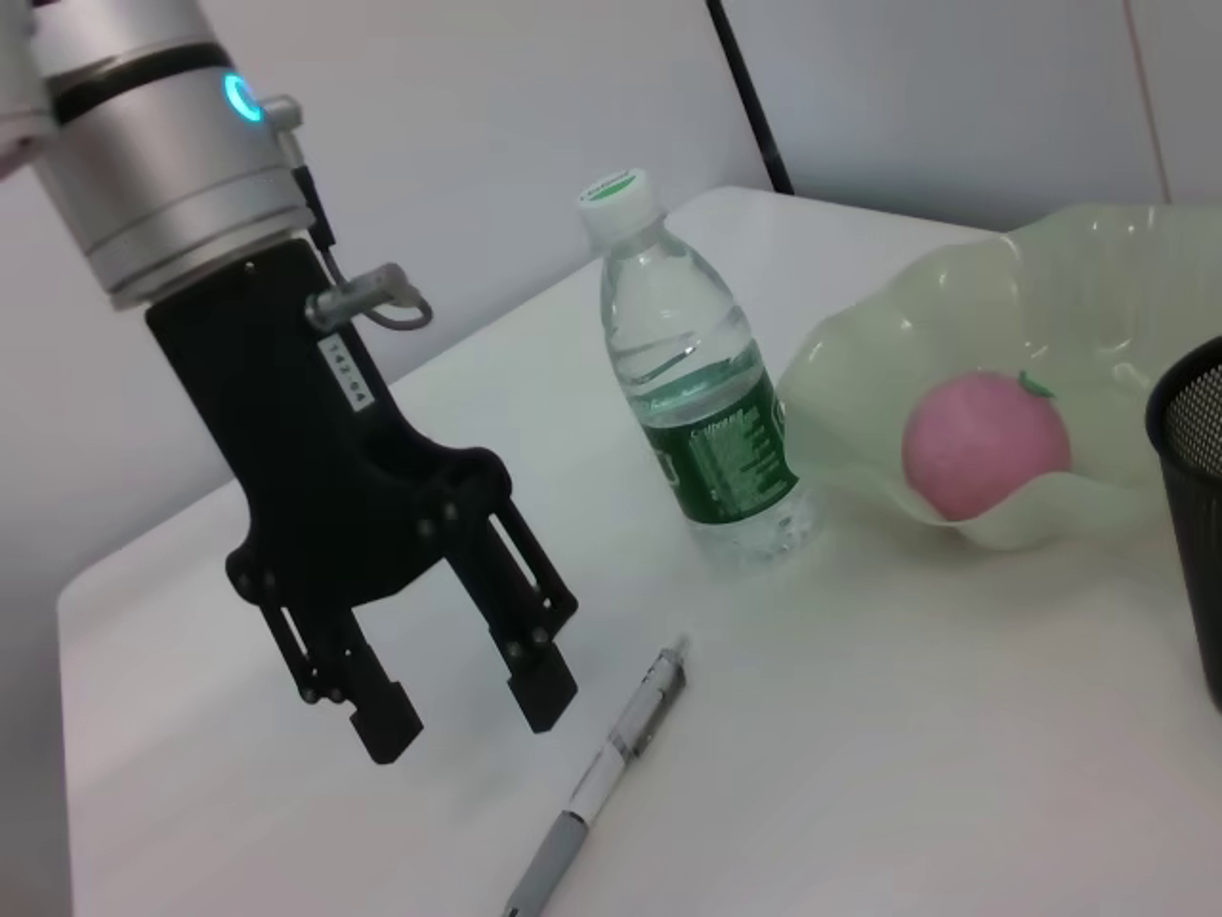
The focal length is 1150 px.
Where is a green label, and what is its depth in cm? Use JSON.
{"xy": [728, 465], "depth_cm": 48.1}
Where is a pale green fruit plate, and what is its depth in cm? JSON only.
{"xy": [1070, 323], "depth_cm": 53.9}
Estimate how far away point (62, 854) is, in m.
0.90
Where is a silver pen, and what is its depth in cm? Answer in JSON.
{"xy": [606, 768], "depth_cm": 44.1}
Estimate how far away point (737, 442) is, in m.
0.48
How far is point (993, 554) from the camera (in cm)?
45.8
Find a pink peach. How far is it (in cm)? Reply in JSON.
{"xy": [984, 438], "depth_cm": 43.4}
